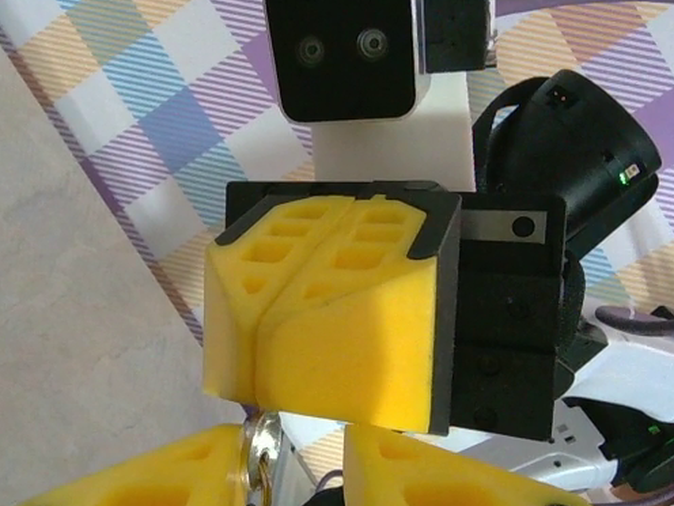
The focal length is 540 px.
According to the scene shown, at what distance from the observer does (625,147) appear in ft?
0.680

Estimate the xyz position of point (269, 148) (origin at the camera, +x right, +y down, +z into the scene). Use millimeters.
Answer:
(-93, -143, 727)

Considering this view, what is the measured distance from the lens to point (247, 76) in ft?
2.336

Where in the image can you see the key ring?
(260,454)

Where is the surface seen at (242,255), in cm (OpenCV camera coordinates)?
(-2.0, 0.0, 10.9)

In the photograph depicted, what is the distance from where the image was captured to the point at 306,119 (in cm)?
16.2

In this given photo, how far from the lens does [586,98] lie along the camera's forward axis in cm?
21.0

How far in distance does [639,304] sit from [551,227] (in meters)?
0.697

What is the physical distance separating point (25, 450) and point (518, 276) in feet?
1.135

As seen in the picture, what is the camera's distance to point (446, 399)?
11.9cm

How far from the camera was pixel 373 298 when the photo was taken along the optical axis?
3.60 inches

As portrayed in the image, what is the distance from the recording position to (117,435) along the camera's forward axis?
1.436ft

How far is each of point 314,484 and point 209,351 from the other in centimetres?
75.0

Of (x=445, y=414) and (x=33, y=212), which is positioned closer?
(x=445, y=414)

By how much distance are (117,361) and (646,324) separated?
0.436 metres

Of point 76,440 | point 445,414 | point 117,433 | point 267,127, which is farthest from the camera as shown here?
point 267,127

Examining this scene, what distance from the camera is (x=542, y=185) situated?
0.212m

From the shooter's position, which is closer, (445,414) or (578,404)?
(445,414)
